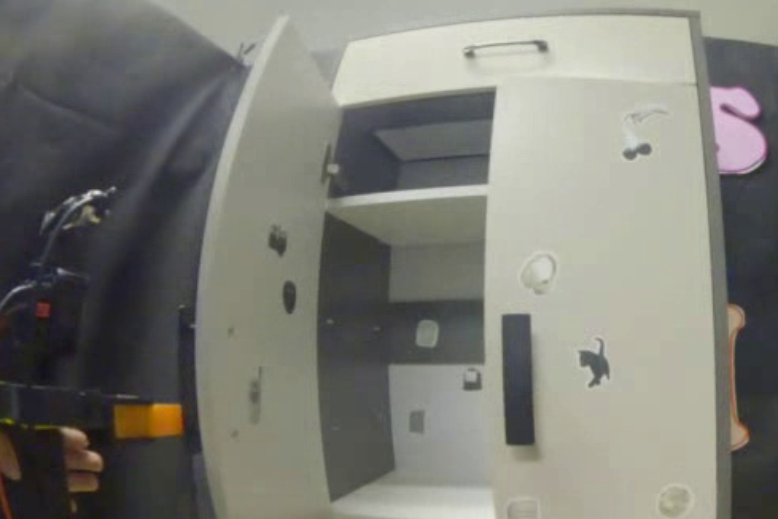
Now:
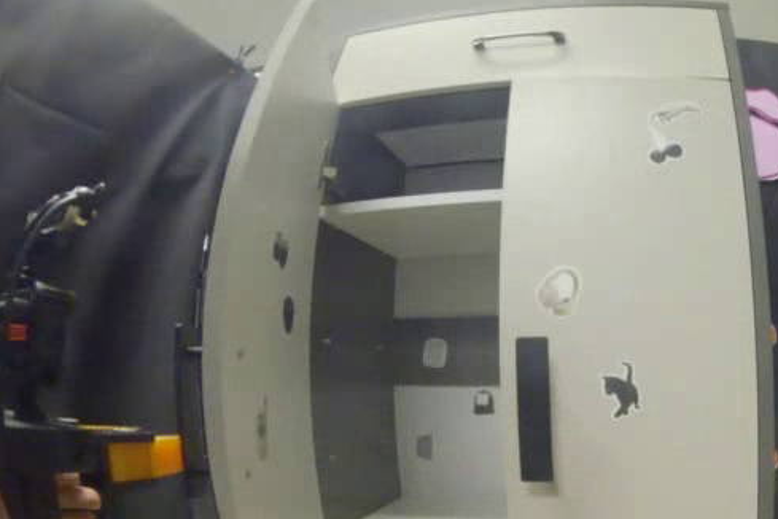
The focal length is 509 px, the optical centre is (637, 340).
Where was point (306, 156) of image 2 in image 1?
[307, 153]
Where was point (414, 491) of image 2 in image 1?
[407, 463]
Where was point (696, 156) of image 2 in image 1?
[663, 154]
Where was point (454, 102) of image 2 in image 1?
[446, 105]
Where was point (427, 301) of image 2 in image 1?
[419, 286]
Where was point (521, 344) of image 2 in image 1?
[505, 321]
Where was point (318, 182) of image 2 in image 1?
[322, 177]
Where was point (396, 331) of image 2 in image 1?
[391, 314]
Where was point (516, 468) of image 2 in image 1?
[501, 438]
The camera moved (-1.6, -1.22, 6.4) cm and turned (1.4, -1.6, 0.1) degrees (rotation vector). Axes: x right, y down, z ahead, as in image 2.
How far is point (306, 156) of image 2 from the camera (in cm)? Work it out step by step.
In image 1: (307, 153)
Lens distortion: too large to triangulate
Depth ≈ 41.7 cm
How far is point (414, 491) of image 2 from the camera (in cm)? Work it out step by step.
In image 1: (407, 463)
Lens distortion: too large to triangulate
Depth ≈ 74.6 cm
